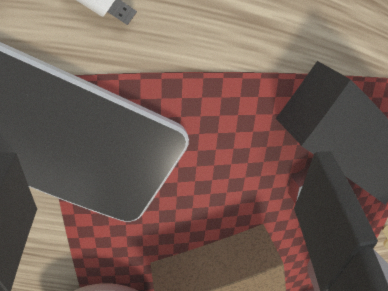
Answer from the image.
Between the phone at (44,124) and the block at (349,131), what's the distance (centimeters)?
16.7

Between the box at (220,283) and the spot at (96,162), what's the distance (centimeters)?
11.5

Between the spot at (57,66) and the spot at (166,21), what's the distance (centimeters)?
6.1

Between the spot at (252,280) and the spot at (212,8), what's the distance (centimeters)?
17.2

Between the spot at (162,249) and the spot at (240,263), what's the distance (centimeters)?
5.8

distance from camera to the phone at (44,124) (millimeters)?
158

